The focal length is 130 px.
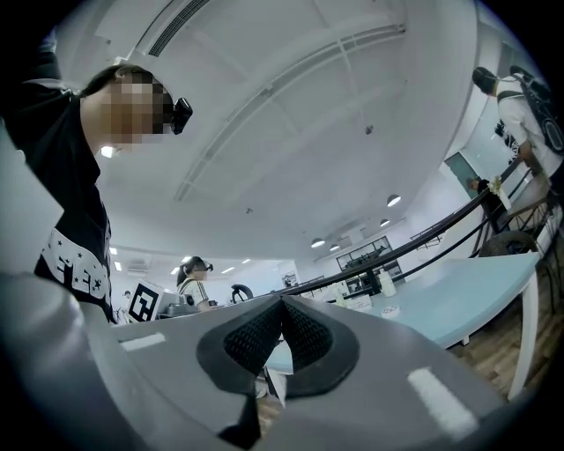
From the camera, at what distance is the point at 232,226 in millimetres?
3795

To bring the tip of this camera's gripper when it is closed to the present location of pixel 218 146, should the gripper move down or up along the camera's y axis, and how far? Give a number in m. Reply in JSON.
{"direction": "up", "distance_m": 1.496}

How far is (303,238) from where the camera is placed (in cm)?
668.7

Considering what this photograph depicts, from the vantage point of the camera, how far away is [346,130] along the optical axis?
8.279ft

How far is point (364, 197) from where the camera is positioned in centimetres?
513.7

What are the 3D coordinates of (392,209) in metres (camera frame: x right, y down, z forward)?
(5.781, -0.989, 5.647)

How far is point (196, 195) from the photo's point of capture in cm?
289.5

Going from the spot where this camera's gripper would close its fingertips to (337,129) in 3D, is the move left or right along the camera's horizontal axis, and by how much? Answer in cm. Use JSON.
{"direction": "right", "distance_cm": 128.5}

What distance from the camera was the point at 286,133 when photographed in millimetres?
2347

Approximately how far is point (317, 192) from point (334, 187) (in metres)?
0.62

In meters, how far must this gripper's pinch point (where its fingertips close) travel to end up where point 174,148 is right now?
2.78

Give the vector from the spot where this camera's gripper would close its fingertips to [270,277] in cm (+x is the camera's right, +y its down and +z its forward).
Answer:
(-44.7, 233.2, 619.6)

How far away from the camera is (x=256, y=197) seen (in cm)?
373.8

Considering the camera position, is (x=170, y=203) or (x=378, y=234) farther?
(x=378, y=234)

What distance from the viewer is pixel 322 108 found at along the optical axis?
201.1cm

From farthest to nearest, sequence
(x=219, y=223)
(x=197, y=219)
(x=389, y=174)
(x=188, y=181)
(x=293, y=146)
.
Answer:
(x=389, y=174), (x=219, y=223), (x=197, y=219), (x=293, y=146), (x=188, y=181)

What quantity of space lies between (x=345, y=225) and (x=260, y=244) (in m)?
4.96

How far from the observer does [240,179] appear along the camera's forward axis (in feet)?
9.91

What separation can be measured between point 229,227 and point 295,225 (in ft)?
9.62

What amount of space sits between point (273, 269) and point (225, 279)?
278.8 centimetres

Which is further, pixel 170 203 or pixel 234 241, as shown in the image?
pixel 234 241

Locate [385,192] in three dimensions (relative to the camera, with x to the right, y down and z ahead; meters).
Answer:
(4.705, -1.608, 4.955)

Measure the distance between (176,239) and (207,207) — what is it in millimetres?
1133

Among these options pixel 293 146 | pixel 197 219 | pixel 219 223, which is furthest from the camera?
pixel 219 223

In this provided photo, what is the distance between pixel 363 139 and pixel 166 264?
8.68 m

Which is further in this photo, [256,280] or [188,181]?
[256,280]

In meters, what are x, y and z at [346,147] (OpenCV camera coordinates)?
(1.733, -2.111, 2.957)
